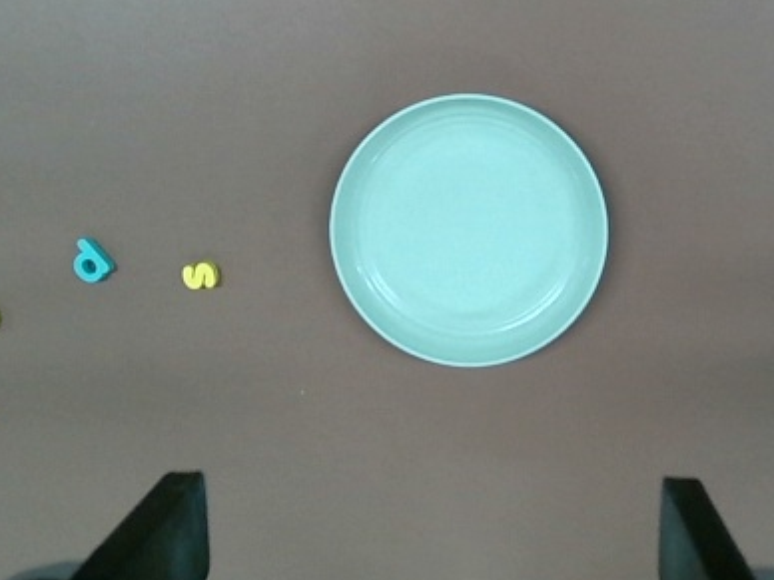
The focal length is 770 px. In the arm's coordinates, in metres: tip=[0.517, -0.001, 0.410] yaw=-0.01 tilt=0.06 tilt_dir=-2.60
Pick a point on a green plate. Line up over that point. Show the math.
Green plate: at (469, 230)
Going straight down, the gripper lands at: (498, 214)
Error right in the image ~ -0.022 m
Error up in the image ~ -0.011 m
Image right, in the arm's axes = (cos(yaw), sin(yaw)) = (cos(-0.01), sin(-0.01)) = (1.000, -0.010)
Image up, in the arm's axes = (-sin(yaw), cos(yaw)) = (0.010, 1.000)
Move = error right * image right + error up * image up = -0.022 * (1.000, -0.010) + (-0.011) * (0.010, 1.000) = (-0.022, -0.011) m
New position = tip + move = (0.517, -0.001) + (-0.022, -0.011) = (0.495, -0.012) m
Length of the move = sqrt((-0.022)**2 + (-0.011)**2) = 0.025 m
Already lined up (within 0.02 m)? 0.025 >= 0.02, so no
